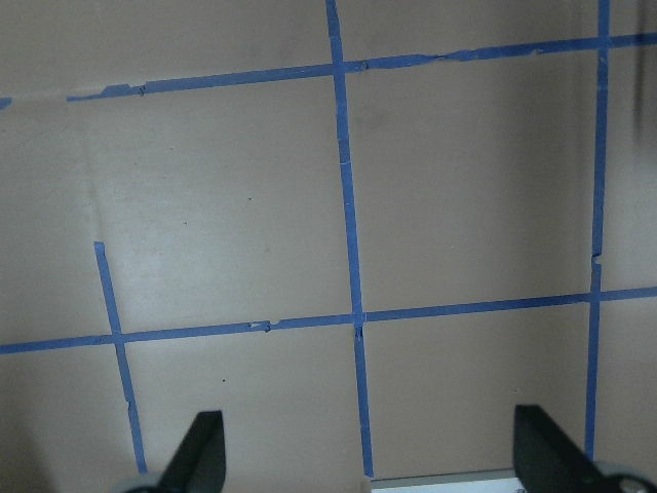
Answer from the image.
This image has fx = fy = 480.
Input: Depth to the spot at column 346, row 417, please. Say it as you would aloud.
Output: twenty inches
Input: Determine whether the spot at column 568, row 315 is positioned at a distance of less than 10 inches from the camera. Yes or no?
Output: no
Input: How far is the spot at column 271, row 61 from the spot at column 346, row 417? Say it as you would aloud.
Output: fourteen inches
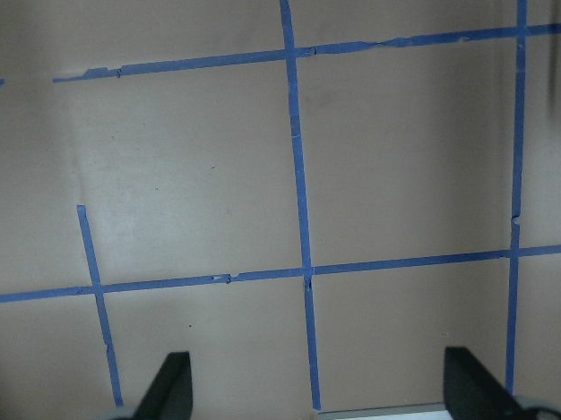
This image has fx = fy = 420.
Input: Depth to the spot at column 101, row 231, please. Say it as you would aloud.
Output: nineteen inches
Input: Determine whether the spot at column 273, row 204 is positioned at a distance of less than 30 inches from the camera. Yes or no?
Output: yes
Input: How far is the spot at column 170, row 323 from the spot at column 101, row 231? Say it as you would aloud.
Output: five inches
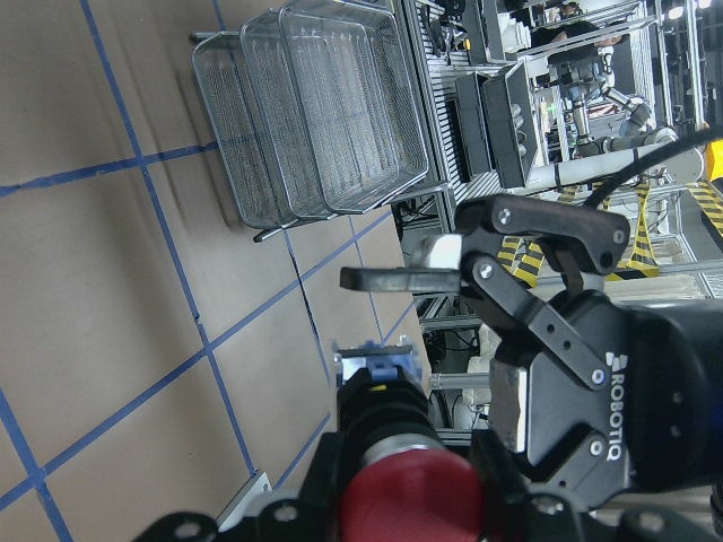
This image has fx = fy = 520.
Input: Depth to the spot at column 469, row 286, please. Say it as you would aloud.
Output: seven inches
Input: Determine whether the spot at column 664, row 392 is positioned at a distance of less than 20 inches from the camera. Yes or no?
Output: yes
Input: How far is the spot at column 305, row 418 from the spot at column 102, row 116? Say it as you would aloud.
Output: twenty-one inches
